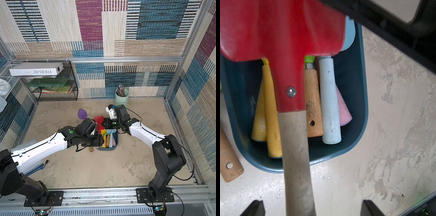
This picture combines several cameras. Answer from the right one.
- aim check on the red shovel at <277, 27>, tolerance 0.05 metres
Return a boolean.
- False
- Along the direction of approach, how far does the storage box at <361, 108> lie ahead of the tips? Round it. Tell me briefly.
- Around 0.13 metres forward.
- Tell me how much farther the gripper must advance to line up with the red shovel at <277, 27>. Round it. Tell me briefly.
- Approx. 0.02 metres.
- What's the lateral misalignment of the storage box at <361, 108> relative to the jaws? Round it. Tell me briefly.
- Probably 0.06 metres to the right.
